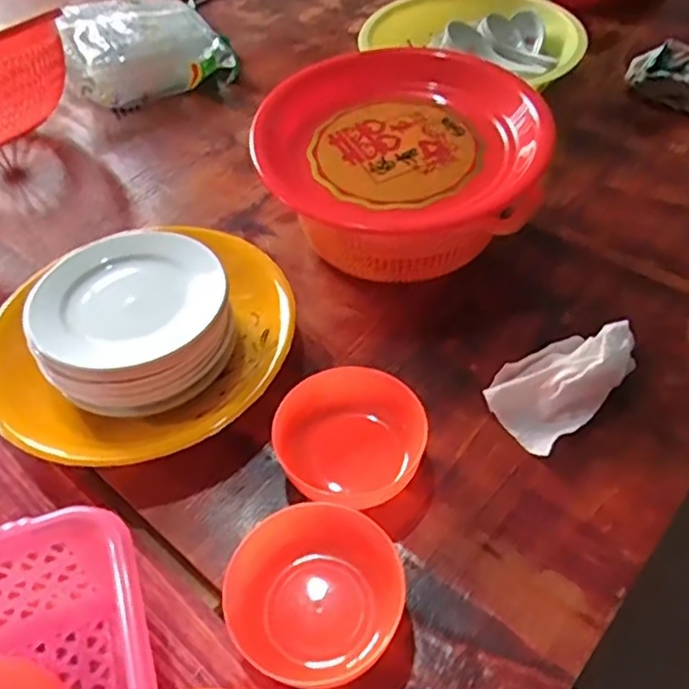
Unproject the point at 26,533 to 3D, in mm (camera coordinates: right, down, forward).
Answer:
(-184, 109, 386)

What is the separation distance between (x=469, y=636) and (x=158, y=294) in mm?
318

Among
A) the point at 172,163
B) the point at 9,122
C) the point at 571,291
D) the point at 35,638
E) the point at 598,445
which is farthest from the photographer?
the point at 172,163

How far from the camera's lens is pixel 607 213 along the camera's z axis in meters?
0.633

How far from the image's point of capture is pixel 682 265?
0.584 m

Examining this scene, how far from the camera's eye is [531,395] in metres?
0.488

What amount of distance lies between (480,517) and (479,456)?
4.7 centimetres

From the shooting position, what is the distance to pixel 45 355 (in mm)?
470

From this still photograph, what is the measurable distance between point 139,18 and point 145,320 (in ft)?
1.784

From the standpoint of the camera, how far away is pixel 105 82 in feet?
2.640

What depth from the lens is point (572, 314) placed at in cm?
55.6

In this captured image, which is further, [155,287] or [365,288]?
[365,288]

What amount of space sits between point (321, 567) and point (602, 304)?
31.9cm

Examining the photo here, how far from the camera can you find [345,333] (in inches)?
22.01

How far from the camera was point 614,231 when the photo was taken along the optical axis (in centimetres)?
61.5

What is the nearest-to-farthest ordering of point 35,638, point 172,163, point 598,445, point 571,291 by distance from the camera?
1. point 35,638
2. point 598,445
3. point 571,291
4. point 172,163

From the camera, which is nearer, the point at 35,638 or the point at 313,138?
the point at 35,638

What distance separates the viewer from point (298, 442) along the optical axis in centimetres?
47.1

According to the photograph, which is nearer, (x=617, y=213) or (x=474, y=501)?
(x=474, y=501)

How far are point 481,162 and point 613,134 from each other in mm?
219

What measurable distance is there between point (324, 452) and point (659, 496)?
0.754ft

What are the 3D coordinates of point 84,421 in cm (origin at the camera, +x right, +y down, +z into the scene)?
(-19.6, 5.8, 50.5)

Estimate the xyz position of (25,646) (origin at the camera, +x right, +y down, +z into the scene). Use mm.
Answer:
(-196, 186, 411)
